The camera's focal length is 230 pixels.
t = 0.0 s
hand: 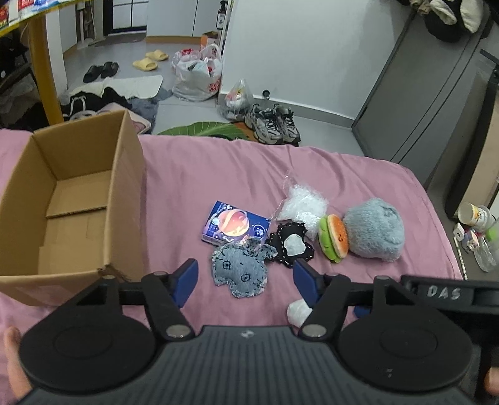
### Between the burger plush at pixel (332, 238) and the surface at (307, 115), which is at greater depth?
The surface at (307, 115).

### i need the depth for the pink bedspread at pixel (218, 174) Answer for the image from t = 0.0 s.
32.9 centimeters.

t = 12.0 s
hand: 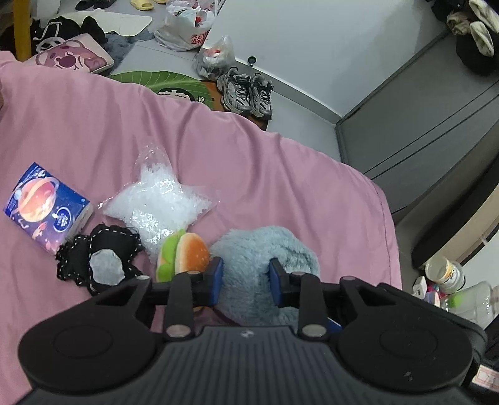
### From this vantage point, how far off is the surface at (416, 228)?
38.4 centimeters.

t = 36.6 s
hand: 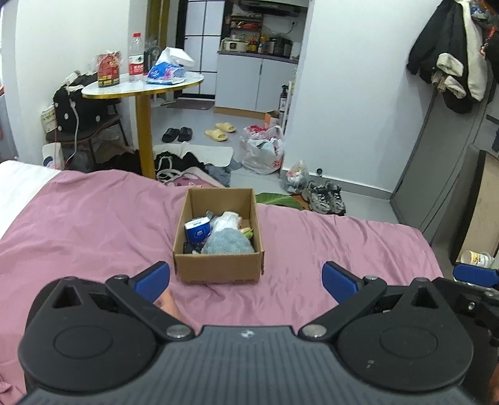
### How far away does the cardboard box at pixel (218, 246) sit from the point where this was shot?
41.6 centimeters.

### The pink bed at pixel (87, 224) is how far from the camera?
50.0 centimeters.

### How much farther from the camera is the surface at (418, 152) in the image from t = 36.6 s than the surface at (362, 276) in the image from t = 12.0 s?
98.5 centimeters.

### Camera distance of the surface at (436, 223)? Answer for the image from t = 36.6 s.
100.3 centimeters.

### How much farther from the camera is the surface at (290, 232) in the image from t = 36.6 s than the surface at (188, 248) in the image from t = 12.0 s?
43.5 centimeters.

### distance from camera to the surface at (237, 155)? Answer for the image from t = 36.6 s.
177.5 centimeters.

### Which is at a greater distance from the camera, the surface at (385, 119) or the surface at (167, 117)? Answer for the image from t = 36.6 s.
The surface at (167, 117).

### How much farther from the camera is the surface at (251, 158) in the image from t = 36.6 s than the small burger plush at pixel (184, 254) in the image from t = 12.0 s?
142.5 centimeters.

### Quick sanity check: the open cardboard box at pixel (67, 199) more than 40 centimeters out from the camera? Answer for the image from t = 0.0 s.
No.

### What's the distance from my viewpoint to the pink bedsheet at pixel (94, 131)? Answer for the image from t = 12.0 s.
18.0 centimeters.

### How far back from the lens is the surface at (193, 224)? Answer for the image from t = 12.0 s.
19.1 centimeters.

